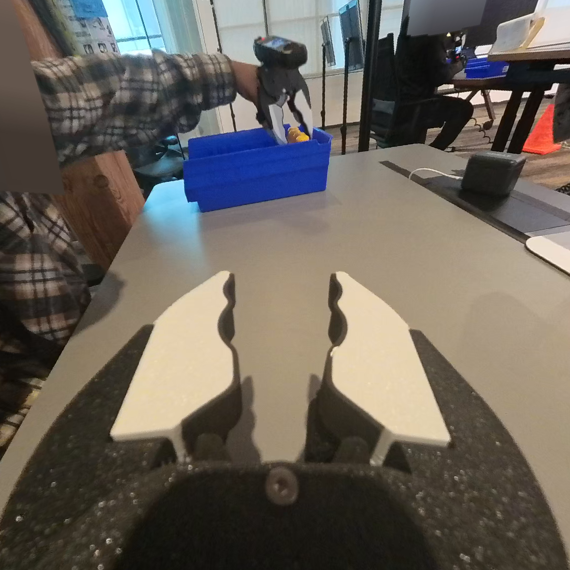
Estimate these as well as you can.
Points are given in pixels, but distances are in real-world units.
Q1. How far apart, point to point, are the point at (150,33) and the point at (375,319)?
A1. about 211.1 in

Q2. Camera distance of the point at (188,42)?
A2. about 151.4 in

Q3. Estimate the true distance between the point at (156,19) and the point at (249,266).
A3. about 199.3 in

Q4. Along the viewing direction, how far away is the point at (150,33)?
A4. about 151.3 in

Q5. How far away does the point at (119,55) sit from the point where this was shot?
A5. about 17.8 in

